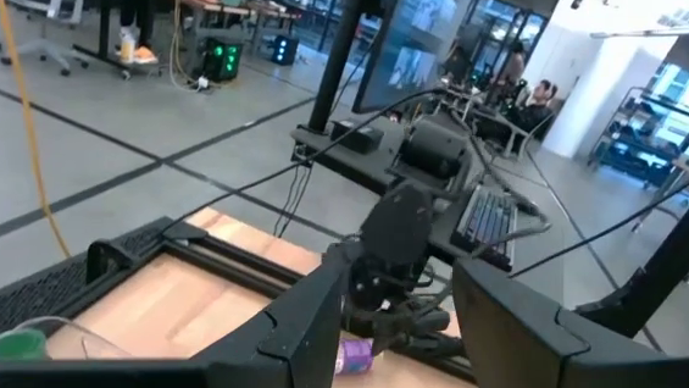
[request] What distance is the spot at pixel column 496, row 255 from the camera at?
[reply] around 88.7 centimeters
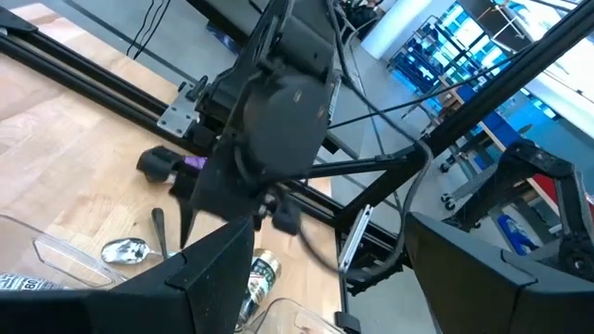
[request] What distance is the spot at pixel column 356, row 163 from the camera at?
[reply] around 59.7 centimeters
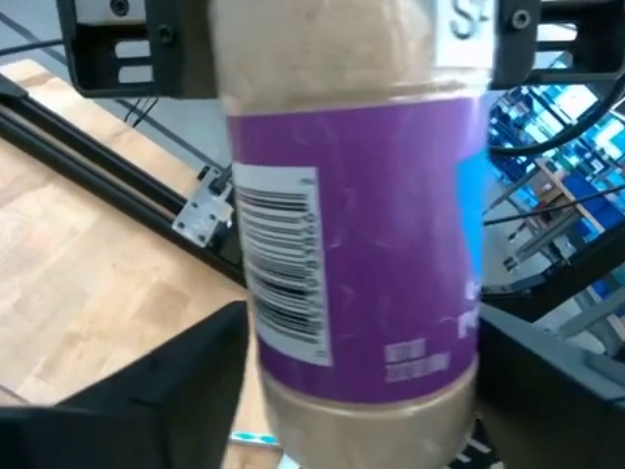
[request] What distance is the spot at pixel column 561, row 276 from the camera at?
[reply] around 52.6 centimeters
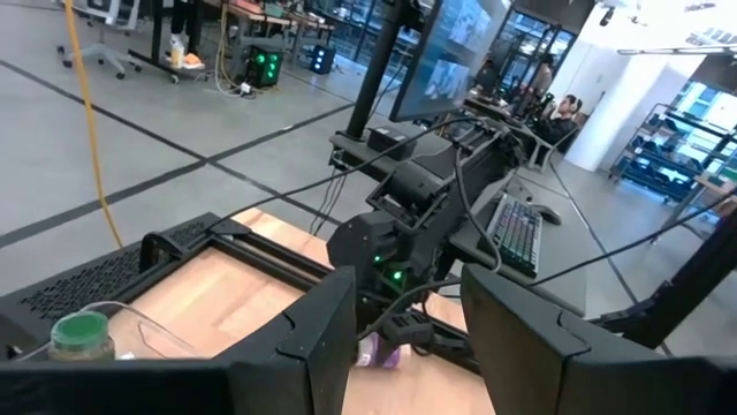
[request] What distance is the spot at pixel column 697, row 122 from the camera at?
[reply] around 457.1 centimeters
